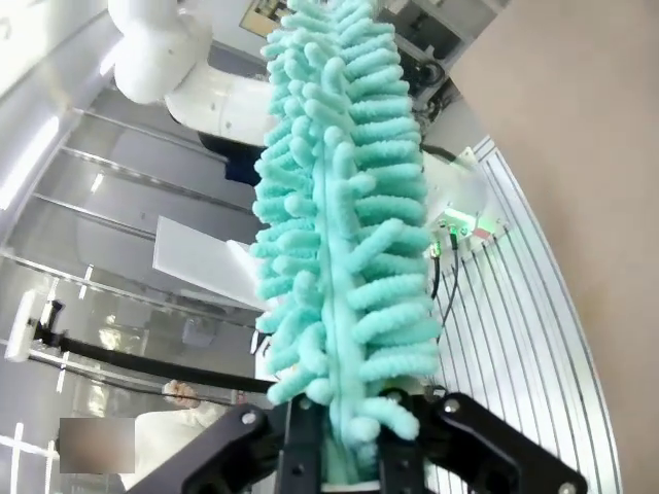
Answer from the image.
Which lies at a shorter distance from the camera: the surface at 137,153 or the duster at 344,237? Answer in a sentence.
It's the duster at 344,237.

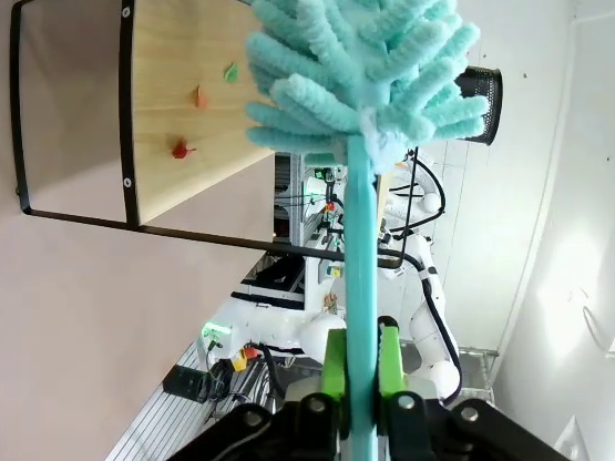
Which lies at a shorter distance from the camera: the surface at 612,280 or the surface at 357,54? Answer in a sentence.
It's the surface at 357,54.

